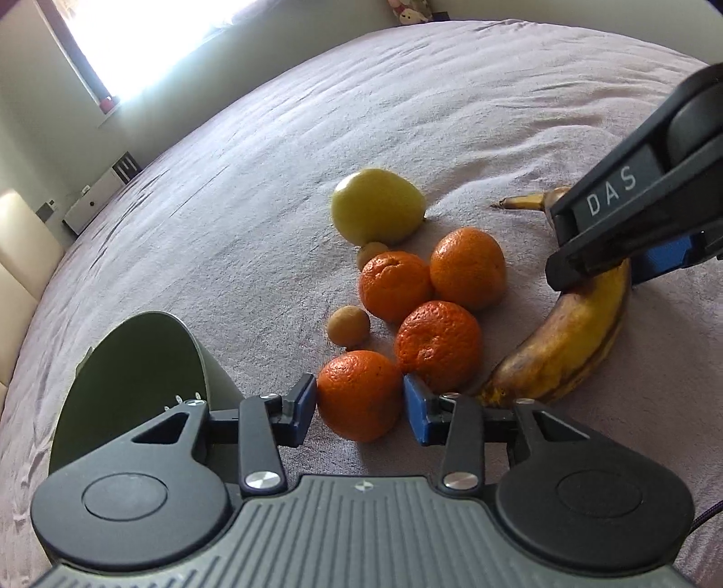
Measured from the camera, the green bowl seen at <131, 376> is 203 millimetres away.
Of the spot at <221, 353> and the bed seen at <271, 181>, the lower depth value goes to the spot at <221, 353>.
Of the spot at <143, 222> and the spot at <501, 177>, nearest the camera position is the spot at <501, 177>.
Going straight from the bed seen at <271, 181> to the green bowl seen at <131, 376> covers 305 millimetres.
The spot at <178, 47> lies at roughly 1427 millimetres from the camera.
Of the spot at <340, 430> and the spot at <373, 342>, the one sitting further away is the spot at <373, 342>.
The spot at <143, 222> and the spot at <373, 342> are 677 millimetres apart.
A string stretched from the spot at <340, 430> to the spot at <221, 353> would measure 152 millimetres.
